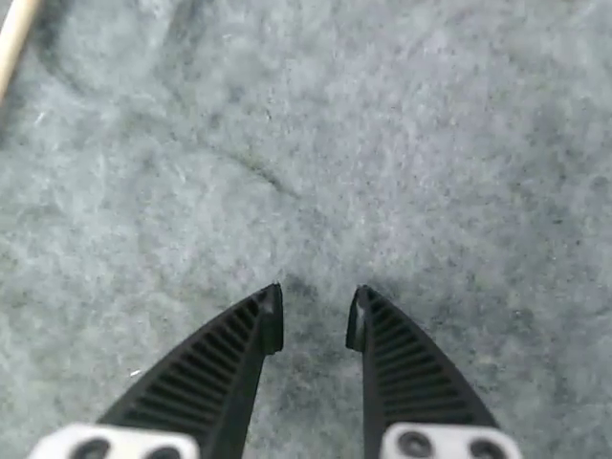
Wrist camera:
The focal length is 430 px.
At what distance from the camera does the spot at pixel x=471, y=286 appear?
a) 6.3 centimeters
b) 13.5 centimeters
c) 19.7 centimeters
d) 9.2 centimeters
b
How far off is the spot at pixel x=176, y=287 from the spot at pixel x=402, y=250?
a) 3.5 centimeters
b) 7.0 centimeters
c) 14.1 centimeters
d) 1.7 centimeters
b
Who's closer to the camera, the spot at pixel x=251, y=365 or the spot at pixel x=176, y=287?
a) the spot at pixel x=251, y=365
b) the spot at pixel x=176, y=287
a
